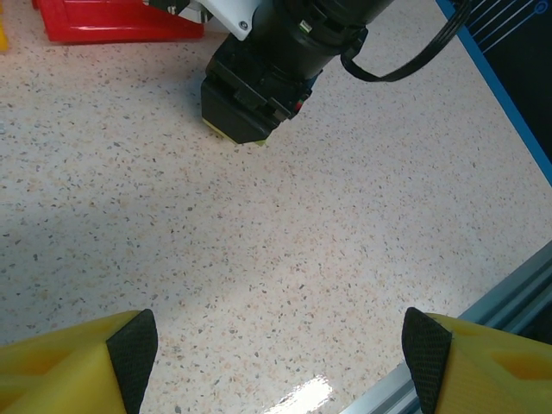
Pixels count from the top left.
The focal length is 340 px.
What depth does the camera see the spot at pixel (352, 270) at? 30.5 cm
Tell me: the spot at pixel (244, 294) or the spot at pixel (423, 388), which is nearer the camera? The spot at pixel (423, 388)
Which one is closer to the lens, the spot at pixel (524, 25) or the spot at pixel (158, 275), in this image? The spot at pixel (158, 275)
depth from camera for the spot at pixel (392, 115) 41.2 cm
Compute the depth of the spot at pixel (243, 334) in camera coordinates. 24.5 cm
